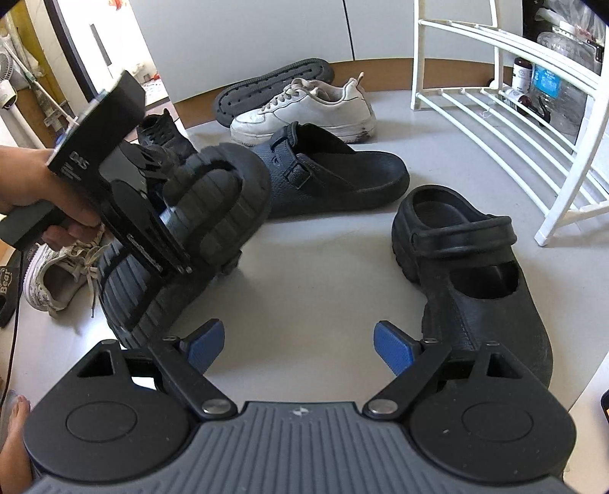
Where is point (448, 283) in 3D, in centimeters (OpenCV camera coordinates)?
(11.2, 1.9, 19.4)

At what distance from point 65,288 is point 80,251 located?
8.2 centimetres

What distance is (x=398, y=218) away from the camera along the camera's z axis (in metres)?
0.292

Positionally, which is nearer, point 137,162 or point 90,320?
point 137,162

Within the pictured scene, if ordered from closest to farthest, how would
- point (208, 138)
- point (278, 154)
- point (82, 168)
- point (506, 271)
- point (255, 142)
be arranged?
point (82, 168)
point (506, 271)
point (278, 154)
point (255, 142)
point (208, 138)

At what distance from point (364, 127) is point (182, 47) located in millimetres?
497

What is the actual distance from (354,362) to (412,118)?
496 millimetres

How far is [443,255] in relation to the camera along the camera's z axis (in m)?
0.195

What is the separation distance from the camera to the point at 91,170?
0.133 meters

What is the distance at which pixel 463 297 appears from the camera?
0.602ft

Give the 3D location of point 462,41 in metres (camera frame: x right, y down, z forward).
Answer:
(0.397, -0.536, 0.453)

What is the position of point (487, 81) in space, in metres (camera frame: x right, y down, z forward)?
(0.503, -0.479, 0.529)

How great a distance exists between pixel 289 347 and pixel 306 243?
5.27 inches

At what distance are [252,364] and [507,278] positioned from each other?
260 millimetres

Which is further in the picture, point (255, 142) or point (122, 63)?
point (122, 63)

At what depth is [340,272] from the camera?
1.035ft

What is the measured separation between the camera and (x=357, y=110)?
42.3 centimetres

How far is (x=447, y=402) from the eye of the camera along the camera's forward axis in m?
0.054

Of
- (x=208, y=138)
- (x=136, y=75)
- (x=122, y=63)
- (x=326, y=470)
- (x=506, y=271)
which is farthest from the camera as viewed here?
(x=136, y=75)

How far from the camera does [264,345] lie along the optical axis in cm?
28.0

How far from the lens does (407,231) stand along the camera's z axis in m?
0.268

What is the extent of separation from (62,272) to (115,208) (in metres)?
0.391

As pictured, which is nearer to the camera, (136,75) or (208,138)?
(208,138)
